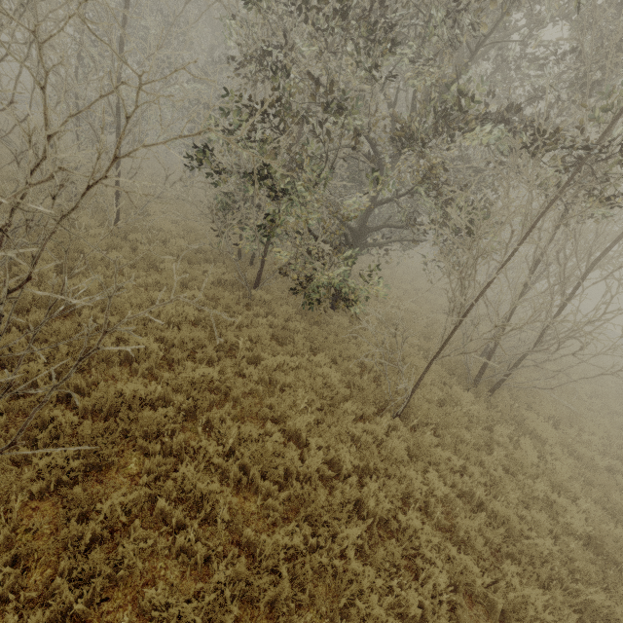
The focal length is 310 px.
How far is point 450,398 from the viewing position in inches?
339

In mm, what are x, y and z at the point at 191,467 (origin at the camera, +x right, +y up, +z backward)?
(-1765, -2294, -4574)

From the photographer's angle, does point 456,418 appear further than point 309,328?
No

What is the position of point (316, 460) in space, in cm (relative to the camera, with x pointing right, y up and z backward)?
(9, -260, -542)

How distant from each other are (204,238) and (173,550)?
1073cm

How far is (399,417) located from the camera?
7.42m

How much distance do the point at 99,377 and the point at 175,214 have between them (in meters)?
10.4

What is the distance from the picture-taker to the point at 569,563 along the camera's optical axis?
5.34 m

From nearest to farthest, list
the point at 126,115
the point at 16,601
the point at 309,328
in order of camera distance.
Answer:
the point at 126,115
the point at 16,601
the point at 309,328

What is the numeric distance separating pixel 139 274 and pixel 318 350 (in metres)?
5.58

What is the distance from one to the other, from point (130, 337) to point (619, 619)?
30.3 ft

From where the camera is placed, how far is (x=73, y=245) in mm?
8578

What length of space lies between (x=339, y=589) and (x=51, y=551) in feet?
11.4

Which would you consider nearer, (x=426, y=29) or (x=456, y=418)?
(x=426, y=29)

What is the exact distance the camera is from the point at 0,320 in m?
2.57

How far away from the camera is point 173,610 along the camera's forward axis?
300cm

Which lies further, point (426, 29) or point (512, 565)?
point (426, 29)

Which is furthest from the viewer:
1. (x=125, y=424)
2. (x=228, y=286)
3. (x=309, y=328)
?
(x=228, y=286)

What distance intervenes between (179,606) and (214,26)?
23.2 m

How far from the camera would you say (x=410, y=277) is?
18812 mm

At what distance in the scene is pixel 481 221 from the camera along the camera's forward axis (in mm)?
5898

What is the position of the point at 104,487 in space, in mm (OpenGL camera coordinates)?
(-2817, -2393, -4242)

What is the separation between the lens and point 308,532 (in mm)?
4301
